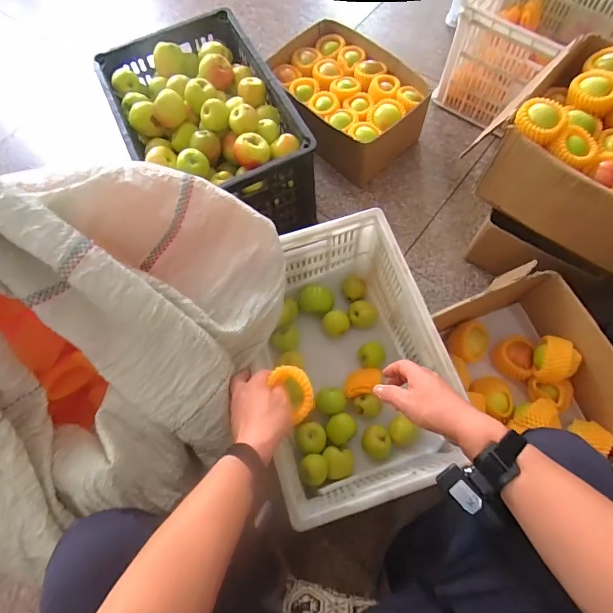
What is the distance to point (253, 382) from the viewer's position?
20.58 inches

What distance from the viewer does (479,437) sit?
1.293ft

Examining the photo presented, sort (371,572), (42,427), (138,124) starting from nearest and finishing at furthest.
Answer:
(42,427), (371,572), (138,124)

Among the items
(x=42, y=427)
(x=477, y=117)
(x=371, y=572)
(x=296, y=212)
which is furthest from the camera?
(x=477, y=117)

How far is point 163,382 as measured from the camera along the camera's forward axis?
51.5cm

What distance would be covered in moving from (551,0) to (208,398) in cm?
139.1

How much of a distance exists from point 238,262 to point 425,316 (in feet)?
1.03

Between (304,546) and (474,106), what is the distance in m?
1.18

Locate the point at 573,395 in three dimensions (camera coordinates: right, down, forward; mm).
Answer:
(537, 180, 761)

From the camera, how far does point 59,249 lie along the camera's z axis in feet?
1.46

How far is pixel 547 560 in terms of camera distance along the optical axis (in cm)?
35.6

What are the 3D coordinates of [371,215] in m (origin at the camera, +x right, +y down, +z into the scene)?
(0.120, -0.168, 0.698)

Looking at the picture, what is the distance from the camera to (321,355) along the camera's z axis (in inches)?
34.38

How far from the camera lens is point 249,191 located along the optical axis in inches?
30.28

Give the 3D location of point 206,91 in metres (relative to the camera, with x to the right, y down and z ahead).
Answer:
(-0.201, -0.433, 0.763)

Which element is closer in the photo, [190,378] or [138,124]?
[190,378]

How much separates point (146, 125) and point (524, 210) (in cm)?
76.3

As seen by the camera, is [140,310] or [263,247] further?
[263,247]

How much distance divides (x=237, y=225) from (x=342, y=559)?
0.63 m

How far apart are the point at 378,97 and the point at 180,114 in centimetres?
50.2

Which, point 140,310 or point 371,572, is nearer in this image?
point 140,310

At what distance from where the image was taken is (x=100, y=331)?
0.50 meters

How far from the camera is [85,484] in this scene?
47.5cm
